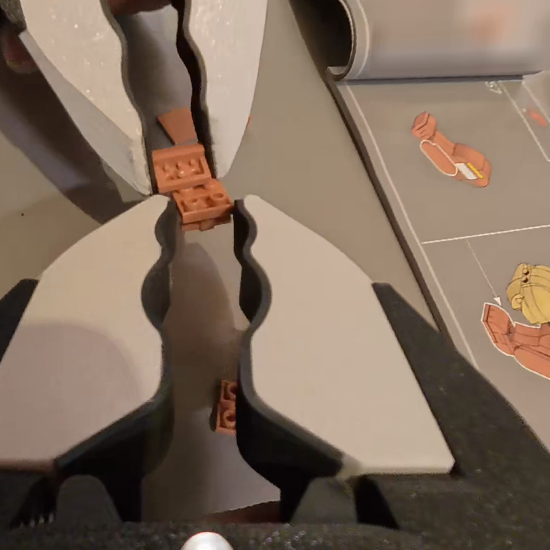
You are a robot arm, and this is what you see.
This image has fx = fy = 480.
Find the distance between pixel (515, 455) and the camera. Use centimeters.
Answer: Approx. 7.3 centimeters
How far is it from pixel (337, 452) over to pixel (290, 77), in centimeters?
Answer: Approx. 21.1 centimeters
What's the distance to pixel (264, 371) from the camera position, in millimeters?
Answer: Approx. 78 millimeters
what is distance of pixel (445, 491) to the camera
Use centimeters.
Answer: Approx. 6.7 centimeters
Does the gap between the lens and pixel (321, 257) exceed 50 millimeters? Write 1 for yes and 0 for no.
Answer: 1
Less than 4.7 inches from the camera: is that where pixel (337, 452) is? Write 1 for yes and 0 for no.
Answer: 1
